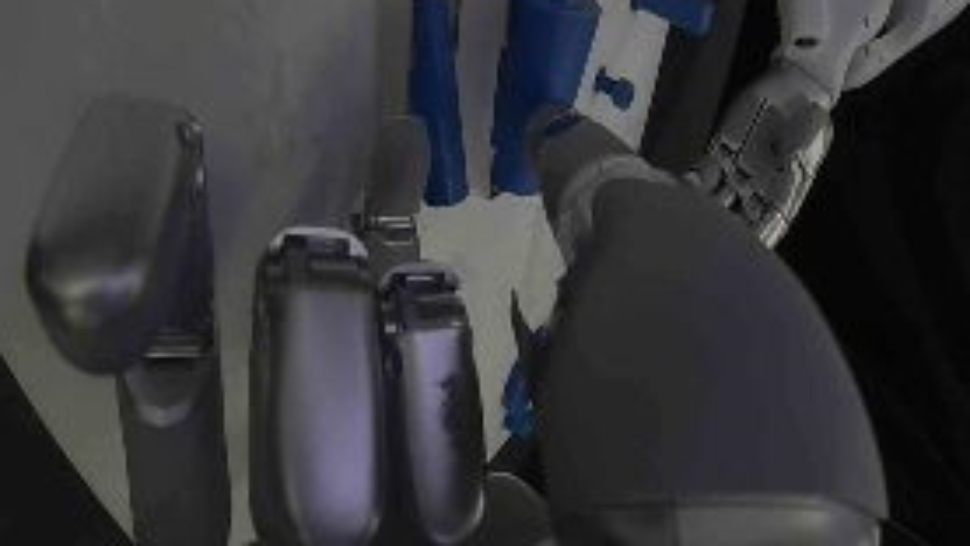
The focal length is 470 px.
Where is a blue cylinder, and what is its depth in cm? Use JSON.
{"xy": [555, 26], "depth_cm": 14.2}
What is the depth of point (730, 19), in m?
0.54
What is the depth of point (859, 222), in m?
0.65
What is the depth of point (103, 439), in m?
0.10
